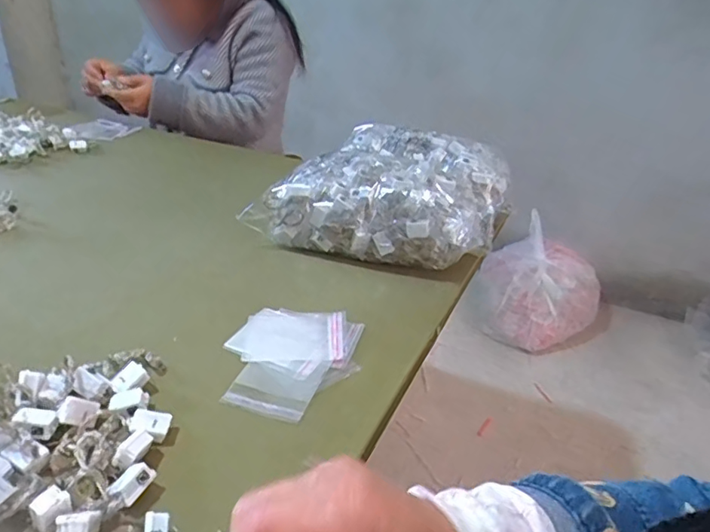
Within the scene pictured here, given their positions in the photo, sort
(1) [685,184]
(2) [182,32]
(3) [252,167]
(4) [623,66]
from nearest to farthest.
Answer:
(4) [623,66] < (3) [252,167] < (2) [182,32] < (1) [685,184]

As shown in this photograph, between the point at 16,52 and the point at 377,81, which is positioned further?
the point at 16,52

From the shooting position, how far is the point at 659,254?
4.592ft

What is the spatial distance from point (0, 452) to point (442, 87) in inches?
41.47

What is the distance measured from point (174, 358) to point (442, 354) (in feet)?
2.77

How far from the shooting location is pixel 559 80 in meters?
0.84

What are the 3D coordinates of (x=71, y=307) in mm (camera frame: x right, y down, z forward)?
(-266, 39, 498)

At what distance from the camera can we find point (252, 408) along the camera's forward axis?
1.354 ft

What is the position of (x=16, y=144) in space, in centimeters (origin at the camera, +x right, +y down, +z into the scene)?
(-50.6, -18.2, 79.5)

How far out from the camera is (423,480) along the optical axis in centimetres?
96.6

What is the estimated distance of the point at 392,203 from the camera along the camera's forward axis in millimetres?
565

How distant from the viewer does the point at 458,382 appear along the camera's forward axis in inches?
45.33

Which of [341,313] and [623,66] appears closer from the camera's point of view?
[341,313]

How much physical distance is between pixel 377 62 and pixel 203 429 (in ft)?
3.46

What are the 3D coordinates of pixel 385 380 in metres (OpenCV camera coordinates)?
(0.027, 0.101, 0.467)

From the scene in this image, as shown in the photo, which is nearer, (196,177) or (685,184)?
(196,177)

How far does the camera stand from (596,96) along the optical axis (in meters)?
0.84

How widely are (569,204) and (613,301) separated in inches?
10.16

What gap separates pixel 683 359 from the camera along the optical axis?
116.7cm

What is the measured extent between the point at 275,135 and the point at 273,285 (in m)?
0.57

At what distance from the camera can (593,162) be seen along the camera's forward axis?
1119mm

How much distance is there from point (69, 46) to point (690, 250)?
5.945ft

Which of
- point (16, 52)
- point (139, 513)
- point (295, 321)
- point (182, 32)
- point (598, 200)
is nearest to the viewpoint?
point (139, 513)
